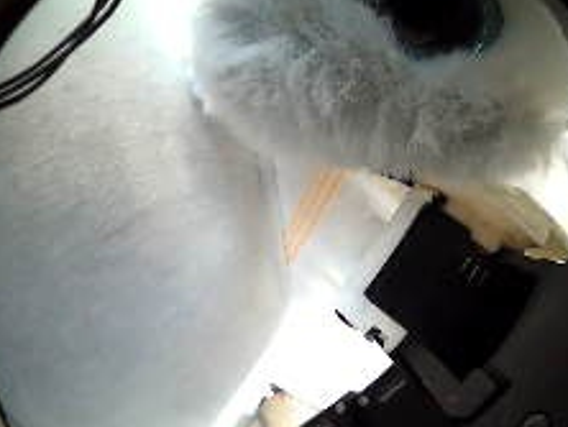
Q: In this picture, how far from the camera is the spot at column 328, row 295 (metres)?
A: About 0.123 m from the camera.
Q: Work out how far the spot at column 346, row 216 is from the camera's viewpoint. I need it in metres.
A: Somewhere near 0.099 m.
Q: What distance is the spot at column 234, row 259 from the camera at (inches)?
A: 3.4 in or so.
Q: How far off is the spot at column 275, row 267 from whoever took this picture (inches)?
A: Its depth is about 4.8 in.
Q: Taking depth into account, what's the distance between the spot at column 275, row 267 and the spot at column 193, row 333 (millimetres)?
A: Straight line: 66 mm.
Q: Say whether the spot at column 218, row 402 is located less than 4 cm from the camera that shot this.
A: No.
